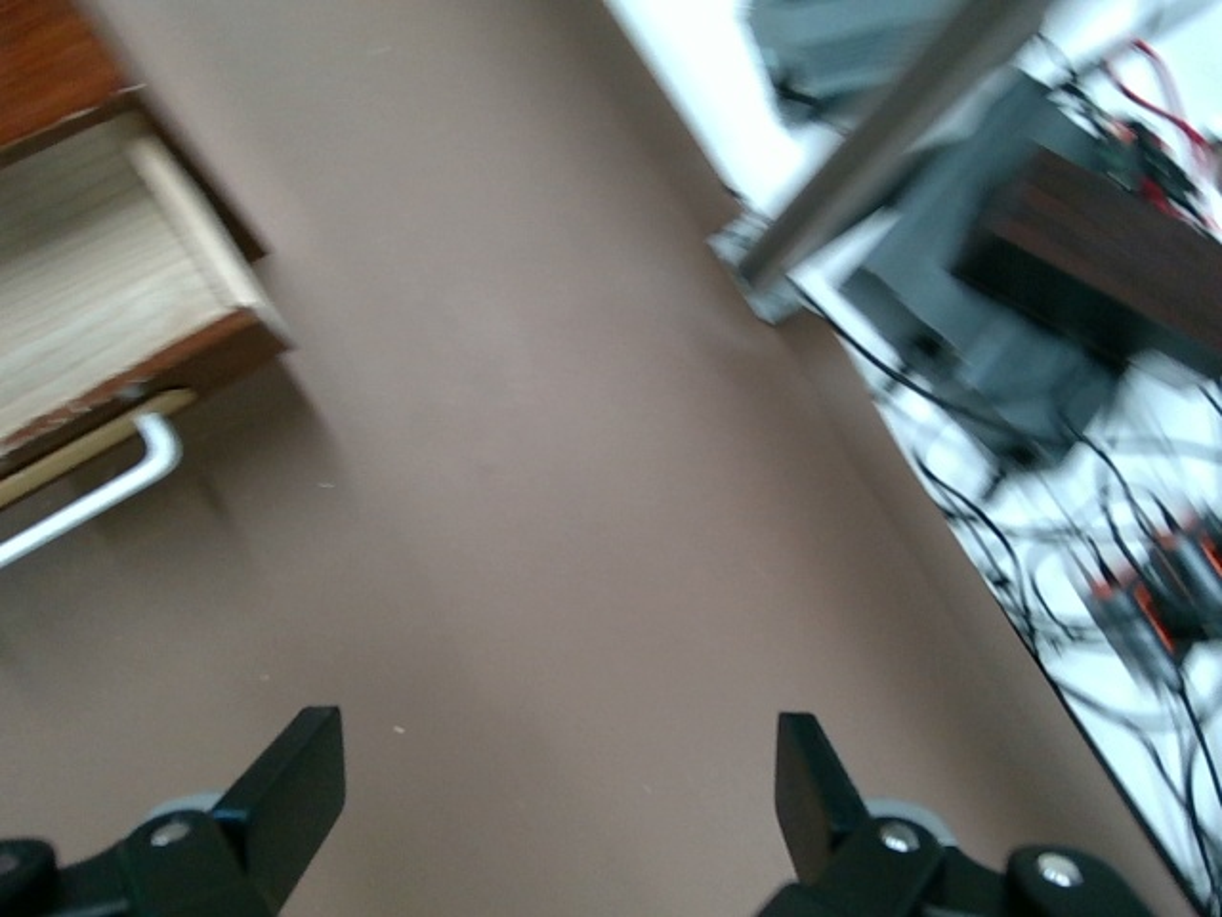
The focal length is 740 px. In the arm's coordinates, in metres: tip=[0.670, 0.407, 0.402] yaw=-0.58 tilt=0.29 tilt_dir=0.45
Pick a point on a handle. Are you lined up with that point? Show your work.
Handle: at (163, 449)
Going straight down, the gripper lands at: (516, 613)
Error right in the picture ≈ -0.194 m
Error up in the picture ≈ 0.100 m
Picture right, in the arm's axes = (cos(yaw), sin(yaw)) = (cos(-0.58), sin(-0.58)) = (0.836, -0.548)
Picture up, in the arm's axes = (-sin(yaw), cos(yaw)) = (0.548, 0.836)
Move = error right × picture right + error up × picture up = -0.194 × (0.836, -0.548) + 0.100 × (0.548, 0.836) = (-0.107, 0.190) m
Goal = tip + move = (0.670, 0.407) + (-0.107, 0.190) = (0.563, 0.597) m
Length of the move = √((-0.107)² + 0.190²) = 0.218 m
Lined up (within 0.02 m)? 0.218 ≥ 0.02, so no
